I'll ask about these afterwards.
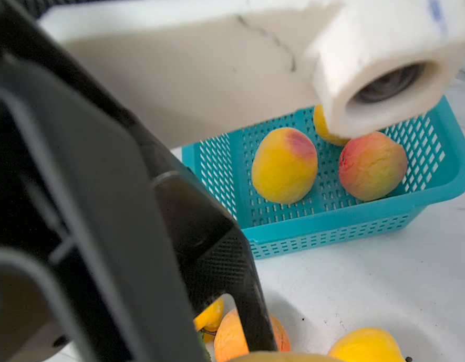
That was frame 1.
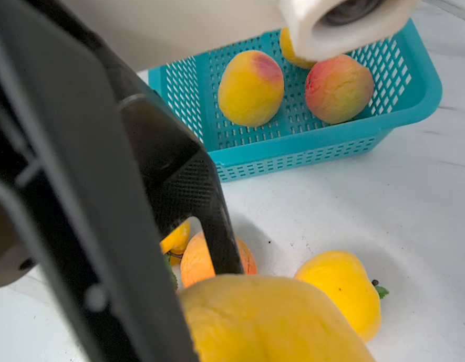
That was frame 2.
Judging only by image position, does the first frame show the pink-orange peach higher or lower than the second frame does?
lower

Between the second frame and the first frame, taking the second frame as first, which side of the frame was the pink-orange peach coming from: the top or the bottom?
the top

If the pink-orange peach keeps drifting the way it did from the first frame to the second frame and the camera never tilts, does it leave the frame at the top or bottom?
top

